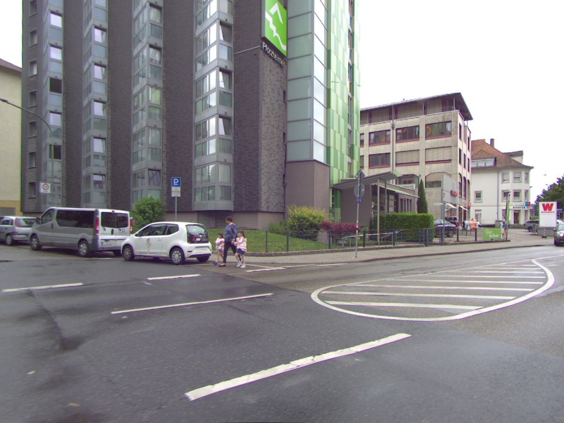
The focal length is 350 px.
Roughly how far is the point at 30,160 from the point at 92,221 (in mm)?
23802

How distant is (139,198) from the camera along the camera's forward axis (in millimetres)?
19610

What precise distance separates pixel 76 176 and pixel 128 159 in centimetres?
621

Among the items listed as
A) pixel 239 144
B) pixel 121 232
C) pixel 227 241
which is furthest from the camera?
pixel 239 144

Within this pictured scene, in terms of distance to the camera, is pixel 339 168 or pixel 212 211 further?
pixel 339 168

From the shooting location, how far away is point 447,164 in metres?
43.9

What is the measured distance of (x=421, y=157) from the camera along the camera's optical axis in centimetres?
4550

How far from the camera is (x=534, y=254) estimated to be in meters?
15.2

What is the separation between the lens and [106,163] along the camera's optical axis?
2542 centimetres

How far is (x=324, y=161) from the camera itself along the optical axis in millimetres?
23642

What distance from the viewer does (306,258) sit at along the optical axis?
526 inches

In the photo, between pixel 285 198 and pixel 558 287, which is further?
pixel 285 198

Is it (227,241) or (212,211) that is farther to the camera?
(212,211)

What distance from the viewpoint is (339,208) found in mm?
26548

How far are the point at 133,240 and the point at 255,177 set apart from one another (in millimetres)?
8472

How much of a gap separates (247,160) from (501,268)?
13.3 metres

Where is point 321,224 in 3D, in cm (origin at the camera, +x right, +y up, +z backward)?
(202, -63, -1812)

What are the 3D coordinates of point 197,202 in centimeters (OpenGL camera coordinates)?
(-525, 55, -2125)

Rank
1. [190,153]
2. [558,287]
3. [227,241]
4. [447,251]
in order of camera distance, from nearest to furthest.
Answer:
[558,287] < [227,241] < [447,251] < [190,153]

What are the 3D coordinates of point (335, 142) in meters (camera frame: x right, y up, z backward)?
(3.95, 4.91, -25.98)

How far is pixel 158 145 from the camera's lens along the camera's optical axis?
22.9 m

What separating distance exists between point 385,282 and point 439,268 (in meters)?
3.44

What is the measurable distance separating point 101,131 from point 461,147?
148 ft
